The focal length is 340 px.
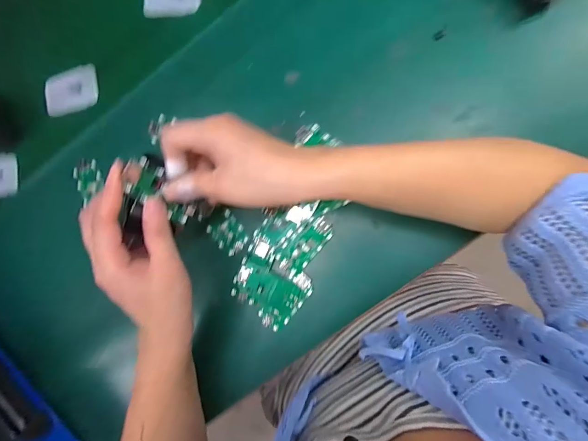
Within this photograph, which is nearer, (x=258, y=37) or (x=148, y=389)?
(x=148, y=389)

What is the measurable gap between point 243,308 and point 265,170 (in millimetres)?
179

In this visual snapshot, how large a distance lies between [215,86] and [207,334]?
26.9 centimetres

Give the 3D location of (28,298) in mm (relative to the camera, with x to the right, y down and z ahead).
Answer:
(-325, 95, 410)

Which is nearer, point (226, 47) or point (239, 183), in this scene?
point (239, 183)

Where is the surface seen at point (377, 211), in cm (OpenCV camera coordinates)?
(8.4, -0.9, 34.4)

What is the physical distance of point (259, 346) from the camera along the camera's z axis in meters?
0.349

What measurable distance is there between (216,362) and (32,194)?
323 mm

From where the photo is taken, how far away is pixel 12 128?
41.1 cm

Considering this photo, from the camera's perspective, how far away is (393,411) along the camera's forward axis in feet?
0.780

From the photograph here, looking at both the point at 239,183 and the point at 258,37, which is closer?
the point at 239,183

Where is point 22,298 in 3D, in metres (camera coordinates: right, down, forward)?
(-0.330, 0.095, 0.407)

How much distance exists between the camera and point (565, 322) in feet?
0.627

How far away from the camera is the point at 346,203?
34.3cm

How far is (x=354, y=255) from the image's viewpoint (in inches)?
13.56

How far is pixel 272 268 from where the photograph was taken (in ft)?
1.134

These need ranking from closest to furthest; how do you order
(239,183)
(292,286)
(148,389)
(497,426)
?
(497,426)
(239,183)
(148,389)
(292,286)

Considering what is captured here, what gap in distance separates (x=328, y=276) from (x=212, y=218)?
0.135 meters

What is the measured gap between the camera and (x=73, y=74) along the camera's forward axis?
40.7 centimetres

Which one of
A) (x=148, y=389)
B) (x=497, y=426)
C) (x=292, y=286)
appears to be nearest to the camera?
(x=497, y=426)

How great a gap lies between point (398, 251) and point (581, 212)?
15.4 cm

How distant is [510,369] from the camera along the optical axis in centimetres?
19.8

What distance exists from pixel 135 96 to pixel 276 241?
24.6 cm
